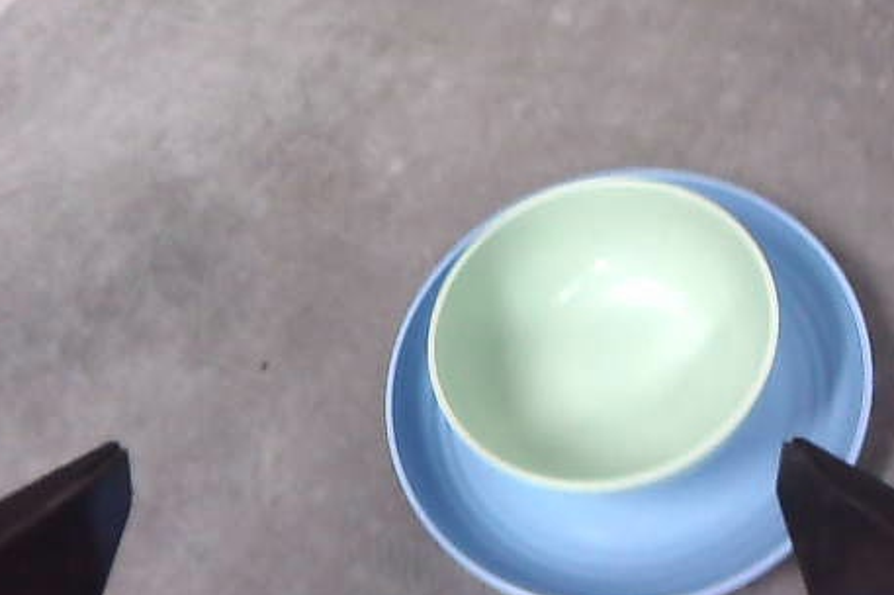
Question: Fingertips: closer than 10cm to the bowl at pixel <605, 329>? Return JSON.
Answer: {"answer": false}

Question: How far across, left or right, is the plate at pixel <673, 543> from the jaws, in cm? Return JSON. Positive means left.
Answer: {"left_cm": -8.4}

Question: How far must the jaws travel forward to reach the level of the plate at pixel <673, 543>, in cm? Return JSON.
Answer: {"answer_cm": 17.4}

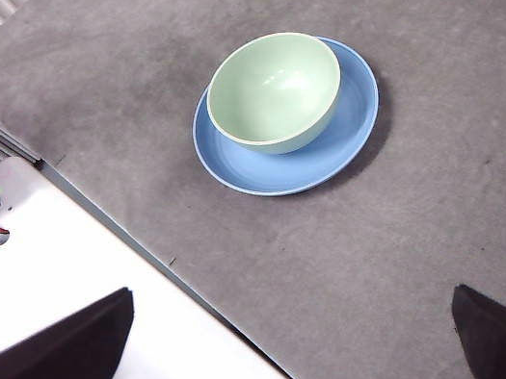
Question: Fingertips: closer than 15cm to the plate at pixel <352, 121>? Return JSON.
Answer: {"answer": false}

Question: How far across, left or right, is the bowl at pixel <274, 86> from the jaws, in cm? Return JSON. Use signs: + is left.
Answer: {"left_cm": 2.1}

Question: How far must the jaws travel forward to reach the level of the bowl at pixel <274, 86>, in cm? Return JSON.
Answer: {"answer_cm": 38.3}

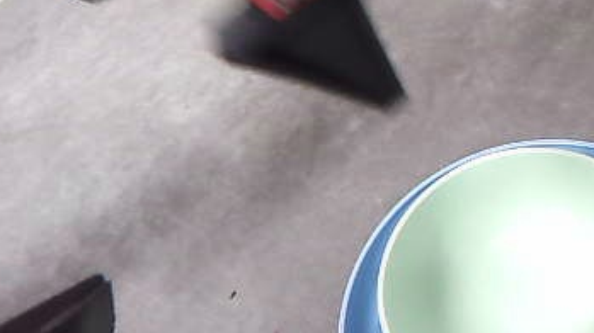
Question: Fingertips: closer than 18cm to the bowl at pixel <526, 279>? Return JSON.
Answer: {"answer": false}

